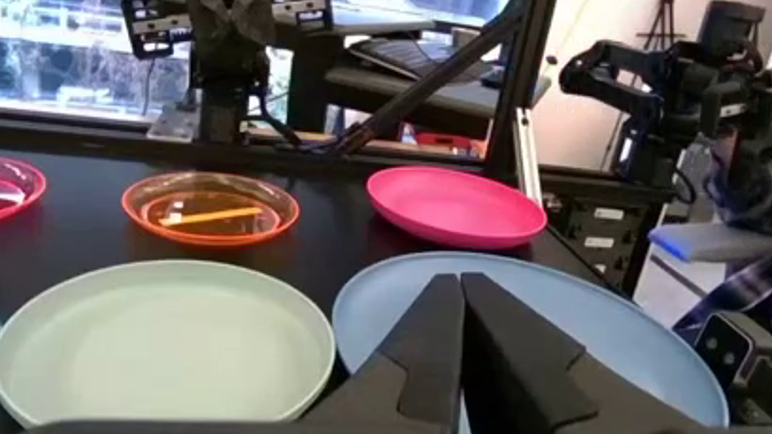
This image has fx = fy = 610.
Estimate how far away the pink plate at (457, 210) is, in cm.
64.7
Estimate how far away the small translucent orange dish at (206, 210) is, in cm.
54.7
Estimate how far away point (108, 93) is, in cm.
288.0
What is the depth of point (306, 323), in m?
0.410
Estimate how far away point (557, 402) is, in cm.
6.1
